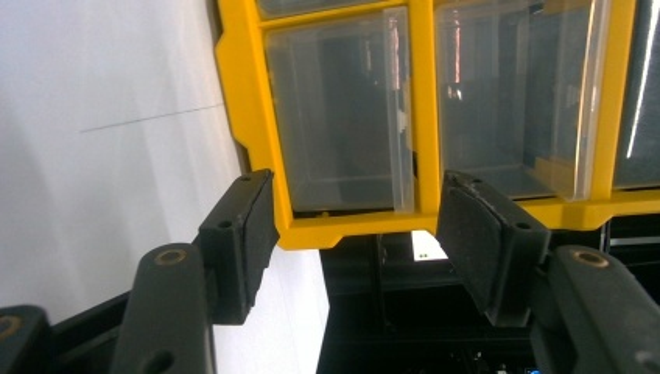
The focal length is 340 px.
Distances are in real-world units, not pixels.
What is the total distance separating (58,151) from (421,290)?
4.127 ft

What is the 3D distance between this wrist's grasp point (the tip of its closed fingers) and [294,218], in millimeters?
117

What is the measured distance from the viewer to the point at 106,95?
111mm

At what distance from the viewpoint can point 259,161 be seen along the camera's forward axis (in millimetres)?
203

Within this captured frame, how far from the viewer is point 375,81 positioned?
19.0 cm

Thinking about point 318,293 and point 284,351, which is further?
point 318,293

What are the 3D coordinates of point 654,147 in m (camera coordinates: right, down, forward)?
(0.180, -0.022, 0.187)

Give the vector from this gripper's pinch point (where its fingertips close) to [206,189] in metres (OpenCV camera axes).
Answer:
(-0.070, -0.005, 0.057)

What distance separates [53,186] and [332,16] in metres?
0.150

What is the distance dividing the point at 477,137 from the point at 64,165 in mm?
191

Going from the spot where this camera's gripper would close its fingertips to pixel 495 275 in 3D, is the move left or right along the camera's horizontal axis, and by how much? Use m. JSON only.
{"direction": "right", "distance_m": 0.029}

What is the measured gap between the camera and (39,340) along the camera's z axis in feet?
0.167

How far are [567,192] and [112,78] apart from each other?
0.229 metres

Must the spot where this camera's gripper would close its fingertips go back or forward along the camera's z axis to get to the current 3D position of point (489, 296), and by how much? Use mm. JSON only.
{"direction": "back", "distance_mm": 33}

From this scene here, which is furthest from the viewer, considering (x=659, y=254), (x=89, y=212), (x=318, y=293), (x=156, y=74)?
(x=659, y=254)

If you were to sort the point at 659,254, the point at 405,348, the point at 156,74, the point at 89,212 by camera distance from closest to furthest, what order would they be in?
the point at 89,212, the point at 156,74, the point at 405,348, the point at 659,254

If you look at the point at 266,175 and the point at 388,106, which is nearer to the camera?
the point at 266,175

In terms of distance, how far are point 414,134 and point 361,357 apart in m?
1.169

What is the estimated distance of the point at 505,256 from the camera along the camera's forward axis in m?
0.075

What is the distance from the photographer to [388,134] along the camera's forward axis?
0.648 feet

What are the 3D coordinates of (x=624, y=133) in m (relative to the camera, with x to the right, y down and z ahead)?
(0.163, -0.029, 0.185)

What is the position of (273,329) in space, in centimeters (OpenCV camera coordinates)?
(-4.1, 10.3, 24.4)

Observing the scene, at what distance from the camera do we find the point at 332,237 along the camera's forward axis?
214 millimetres

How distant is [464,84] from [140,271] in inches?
7.14

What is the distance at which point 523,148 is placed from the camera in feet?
0.639

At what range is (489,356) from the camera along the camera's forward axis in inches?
44.24

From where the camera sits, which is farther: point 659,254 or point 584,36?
point 659,254
